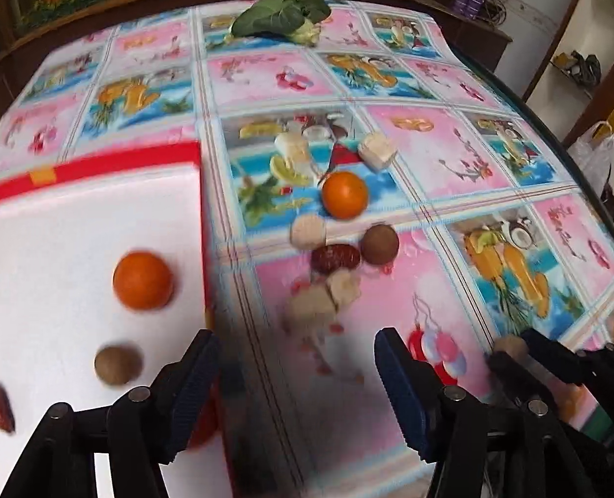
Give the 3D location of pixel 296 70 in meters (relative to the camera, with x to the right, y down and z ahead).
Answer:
(-0.011, -0.209, 0.310)

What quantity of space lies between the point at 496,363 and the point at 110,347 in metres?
0.21

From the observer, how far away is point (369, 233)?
179 millimetres

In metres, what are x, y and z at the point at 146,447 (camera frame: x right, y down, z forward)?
(-0.037, 0.046, 0.052)

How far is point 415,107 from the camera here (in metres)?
0.30

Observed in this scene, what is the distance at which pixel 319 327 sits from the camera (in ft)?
0.54

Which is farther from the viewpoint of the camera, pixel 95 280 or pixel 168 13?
pixel 168 13

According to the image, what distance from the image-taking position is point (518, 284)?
197mm

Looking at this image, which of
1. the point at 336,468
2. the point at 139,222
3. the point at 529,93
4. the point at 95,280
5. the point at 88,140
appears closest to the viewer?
the point at 336,468

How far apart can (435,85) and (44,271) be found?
0.48m

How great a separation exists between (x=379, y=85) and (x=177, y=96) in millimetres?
229

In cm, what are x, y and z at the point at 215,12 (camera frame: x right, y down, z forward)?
(-14.5, -38.8, 36.5)

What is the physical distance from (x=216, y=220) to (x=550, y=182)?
387 millimetres

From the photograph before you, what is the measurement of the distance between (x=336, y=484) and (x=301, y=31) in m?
0.47

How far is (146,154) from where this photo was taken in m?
0.18

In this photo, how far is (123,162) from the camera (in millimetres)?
183

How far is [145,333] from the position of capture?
0.14m

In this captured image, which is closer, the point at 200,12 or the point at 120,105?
the point at 120,105

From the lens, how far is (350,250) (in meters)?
0.17

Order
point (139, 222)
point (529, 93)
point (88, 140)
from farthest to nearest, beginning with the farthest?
point (529, 93), point (88, 140), point (139, 222)

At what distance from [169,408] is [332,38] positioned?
1.653 ft

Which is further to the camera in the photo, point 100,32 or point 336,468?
point 100,32

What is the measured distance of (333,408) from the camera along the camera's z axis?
0.462ft
